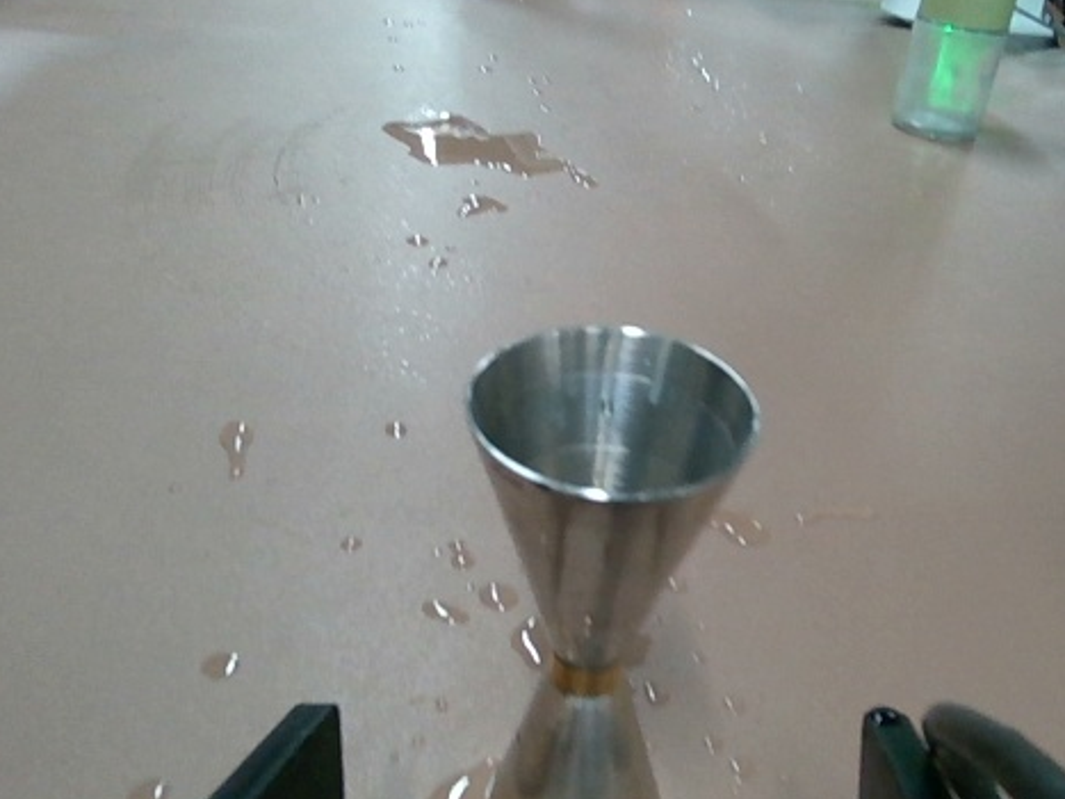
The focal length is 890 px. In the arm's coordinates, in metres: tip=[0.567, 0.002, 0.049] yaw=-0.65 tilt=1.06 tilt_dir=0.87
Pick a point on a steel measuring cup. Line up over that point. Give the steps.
Steel measuring cup: at (598, 587)
Spot straight below the gripper: (601, 754)
Error right in the image ≈ -0.002 m
Error up in the image ≈ 0.004 m
Image right, in the arm's axes = (cos(yaw), sin(yaw)) = (cos(-0.65), sin(-0.65)) = (0.796, -0.605)
Image up, in the arm's axes = (-sin(yaw), cos(yaw)) = (0.605, 0.796)
Move = error right × image right + error up × image up = -0.002 × (0.796, -0.605) + 0.004 × (0.605, 0.796) = (0.001, 0.004) m
Target = tip + move = (0.567, 0.002) + (0.001, 0.004) = (0.568, 0.006) m
Distance to move = √(0.001² + 0.004²) = 0.004 m
Lined up already (within 0.02 m)? 0.004 < 0.02, so yes
